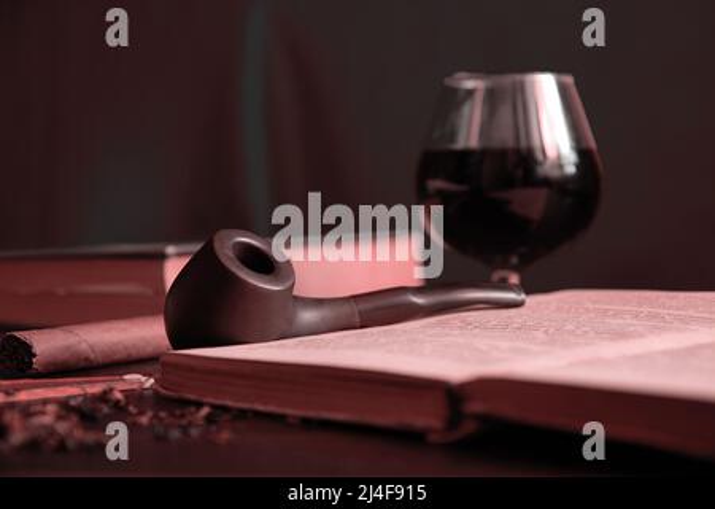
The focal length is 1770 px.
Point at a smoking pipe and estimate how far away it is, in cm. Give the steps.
Location: (272, 309)
Opposite edges: (167, 296), (523, 303)
Apparent span = √((523 - 167)² + (303 - 296)²) = 356 px
Real span ≈ 13.3 cm
Depth = focal length × real span / apparent span = 1770 × 13.3 / 356 = 66.1 cm
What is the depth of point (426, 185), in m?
0.737
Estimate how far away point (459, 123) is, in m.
0.733
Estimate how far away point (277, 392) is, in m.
0.605
